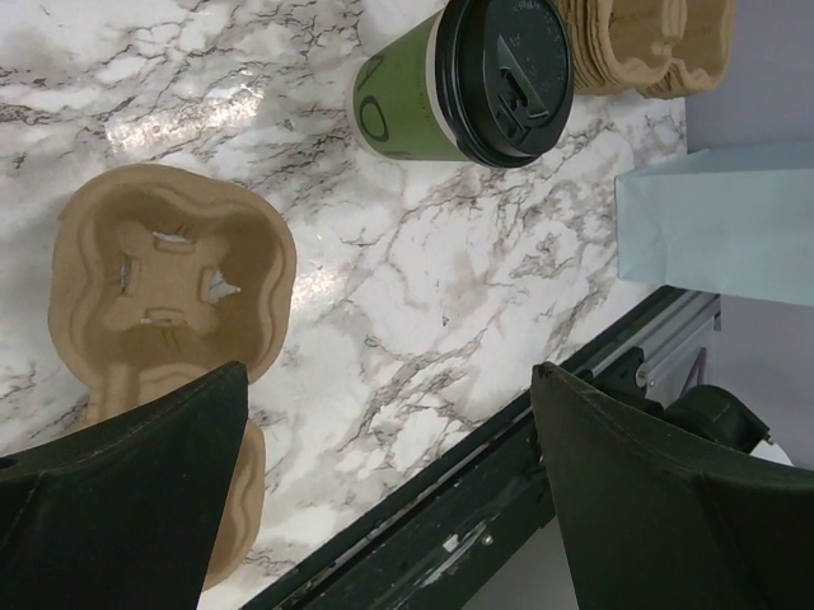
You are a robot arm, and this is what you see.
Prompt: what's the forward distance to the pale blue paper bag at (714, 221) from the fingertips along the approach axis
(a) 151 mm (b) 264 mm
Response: (b)

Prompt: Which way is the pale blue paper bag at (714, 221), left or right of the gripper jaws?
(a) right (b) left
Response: (a)

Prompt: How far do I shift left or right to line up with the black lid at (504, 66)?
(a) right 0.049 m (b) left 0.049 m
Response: (a)

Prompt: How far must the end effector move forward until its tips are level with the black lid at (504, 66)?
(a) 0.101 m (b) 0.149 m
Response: (b)

